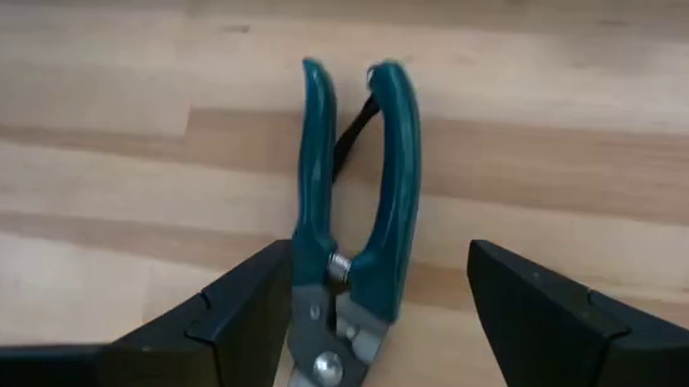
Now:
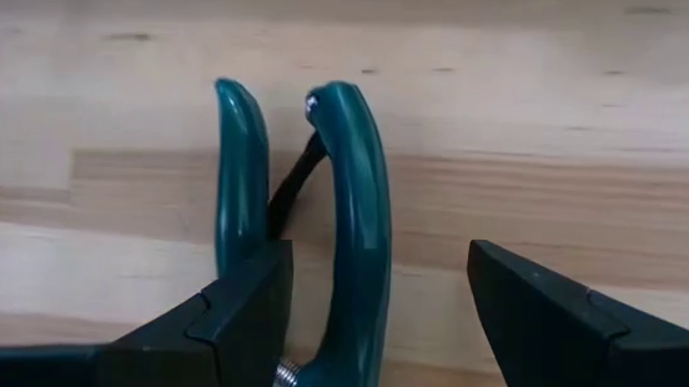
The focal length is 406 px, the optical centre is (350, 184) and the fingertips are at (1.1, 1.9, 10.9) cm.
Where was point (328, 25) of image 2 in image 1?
[381, 23]
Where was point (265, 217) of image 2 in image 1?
[332, 161]
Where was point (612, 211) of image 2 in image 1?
[582, 162]
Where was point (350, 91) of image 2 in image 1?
[399, 71]
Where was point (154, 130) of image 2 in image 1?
[251, 95]
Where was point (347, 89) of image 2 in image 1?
[397, 69]
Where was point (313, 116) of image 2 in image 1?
[372, 85]
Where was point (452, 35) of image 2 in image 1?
[471, 34]
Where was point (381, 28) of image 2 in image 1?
[420, 27]
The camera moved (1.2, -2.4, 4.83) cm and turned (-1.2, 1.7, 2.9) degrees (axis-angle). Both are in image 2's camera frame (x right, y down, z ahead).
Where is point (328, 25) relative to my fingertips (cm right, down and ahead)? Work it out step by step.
Match in image 1: (381, 23)
Lens distortion: small
Corrected for the turn = (381, 23) rotated by (1.2, -1.7, -2.9) degrees = (361, 12)
Disparity in x = 361 - 328 = 33 px
Pixels from centre = 361 - 350 = 11 px
Depth = (focal length × move right - pixels from centre × move ahead) / disparity = (406 × 1.2 - 11 × 4.83) / 33 = (487.2 - 53.13) / 33 = 434.07 / 33 = 13.2 cm
Right of the camera = (x - centre x) × depth / focal length = (328 - 350) × 13.2 / 406 = -0.7 cm
Down from the camera = (y - centre y) × depth / focal length = (25 - 184) × 13.2 / 406 = -5.2 cm
From the fingertips = (right, down, depth) - fingertips = (-0.7, -5.2, 13.2) - (1.1, 1.9, 10.9) = (-1.8, -7.1, 2.3) cm
If I closed now, would that point be between the fingertips? no
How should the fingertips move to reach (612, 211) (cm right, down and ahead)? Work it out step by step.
Match in image 1: (582, 162)
Lens distortion: small
Corrected for the turn = (582, 162) rotated by (1.2, -1.7, -2.9) degrees = (565, 143)
Disparity in y = 143 - 211 = -68 px
Pixels from centre = 143 - 184 = -41 px
Depth = (focal length × move down - pixels from centre × move ahead) / disparity = (406 × (-2.4) - (-41) × 4.83) / (-68) = (-974.4 - (-198.03)) / (-68) = -776.37 / (-68) = 11.4 cm
Right of the camera = (x - centre x) × depth / focal length = (612 - 350) × 11.4 / 406 = 7.4 cm
Down from the camera = (y - centre y) × depth / focal length = (211 - 184) × 11.4 / 406 = 0.8 cm
From the fingertips = (right, down, depth) - fingertips = (7.4, 0.8, 11.4) - (1.1, 1.9, 10.9) = (6.3, -1.1, 0.5) cm
If I closed now, would that point be between the fingertips? no
